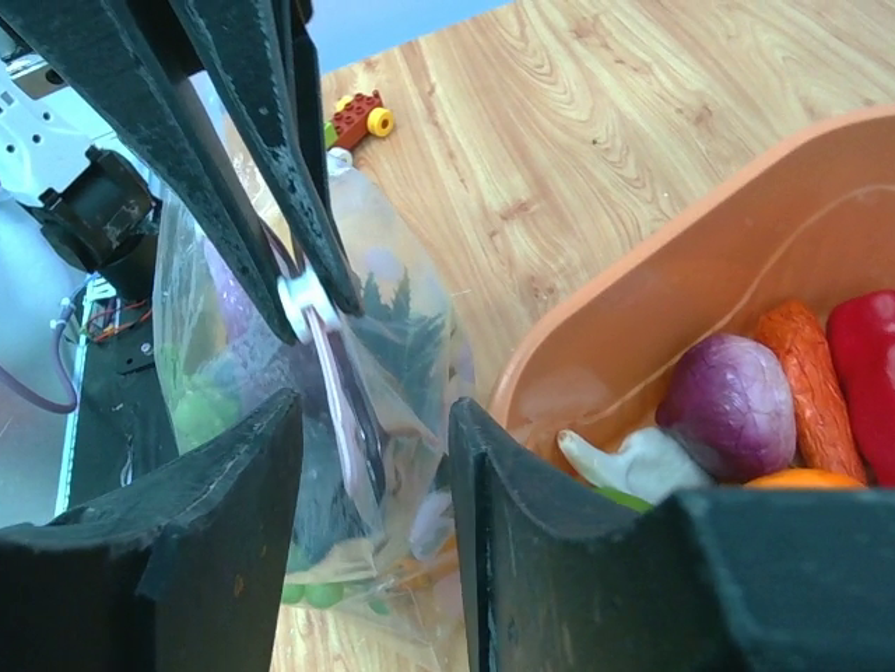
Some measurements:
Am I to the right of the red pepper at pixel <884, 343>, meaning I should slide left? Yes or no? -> no
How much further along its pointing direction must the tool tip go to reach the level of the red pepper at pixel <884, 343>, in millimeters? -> 108 mm
